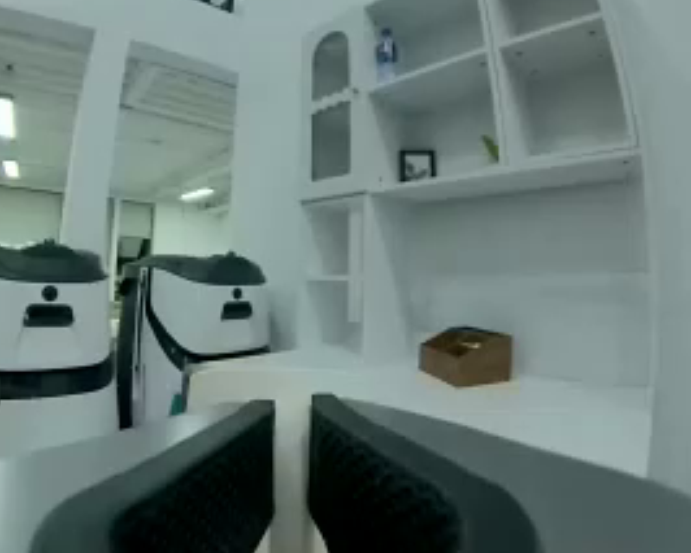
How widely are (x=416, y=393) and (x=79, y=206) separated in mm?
1863

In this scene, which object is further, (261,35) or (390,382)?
(261,35)

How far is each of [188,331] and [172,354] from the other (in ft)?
0.38

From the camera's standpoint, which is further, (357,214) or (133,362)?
(133,362)

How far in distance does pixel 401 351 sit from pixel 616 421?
0.67m

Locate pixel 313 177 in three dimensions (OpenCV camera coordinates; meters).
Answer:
(-0.105, -0.325, 1.268)

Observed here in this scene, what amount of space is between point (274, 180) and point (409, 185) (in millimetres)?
1149

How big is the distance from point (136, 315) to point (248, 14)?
208.2 cm

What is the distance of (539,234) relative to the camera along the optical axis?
3.477 feet

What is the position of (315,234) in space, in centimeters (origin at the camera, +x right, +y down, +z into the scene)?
(-10.1, -14.0, 133.6)

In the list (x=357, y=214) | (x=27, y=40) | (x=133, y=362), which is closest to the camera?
(x=357, y=214)

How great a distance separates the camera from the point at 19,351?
3.296 ft

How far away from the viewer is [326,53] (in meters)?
1.21

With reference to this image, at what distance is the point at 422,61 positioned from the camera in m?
1.22

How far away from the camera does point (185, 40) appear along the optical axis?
6.623 ft

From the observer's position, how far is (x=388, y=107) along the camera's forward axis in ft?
3.90

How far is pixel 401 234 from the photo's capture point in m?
1.24

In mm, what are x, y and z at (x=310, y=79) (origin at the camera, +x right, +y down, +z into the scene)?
(-113, -694, 1268)

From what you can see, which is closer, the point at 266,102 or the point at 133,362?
the point at 133,362

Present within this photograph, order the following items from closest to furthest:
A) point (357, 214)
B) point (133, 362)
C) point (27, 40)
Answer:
1. point (357, 214)
2. point (133, 362)
3. point (27, 40)

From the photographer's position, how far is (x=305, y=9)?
1.79 meters

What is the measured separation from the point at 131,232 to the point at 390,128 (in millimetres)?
5063

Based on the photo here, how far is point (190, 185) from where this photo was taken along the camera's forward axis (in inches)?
192.29
